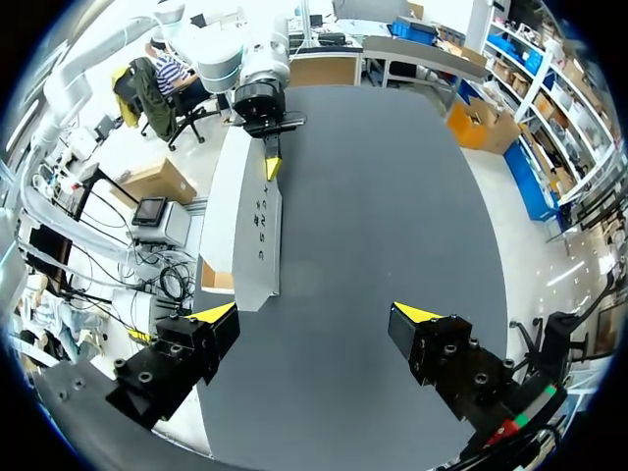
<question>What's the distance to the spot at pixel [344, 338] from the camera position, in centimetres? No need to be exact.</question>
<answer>32 centimetres, roughly.</answer>
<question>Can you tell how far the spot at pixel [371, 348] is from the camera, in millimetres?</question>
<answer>Maybe 311 millimetres.</answer>
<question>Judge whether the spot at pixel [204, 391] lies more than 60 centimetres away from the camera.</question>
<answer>No.</answer>
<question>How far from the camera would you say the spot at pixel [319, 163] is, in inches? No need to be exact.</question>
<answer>That's 18 inches.</answer>
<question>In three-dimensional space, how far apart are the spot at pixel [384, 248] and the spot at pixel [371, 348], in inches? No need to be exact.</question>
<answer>Roughly 7 inches.</answer>
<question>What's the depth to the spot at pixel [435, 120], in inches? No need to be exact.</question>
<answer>I'd say 21 inches.</answer>
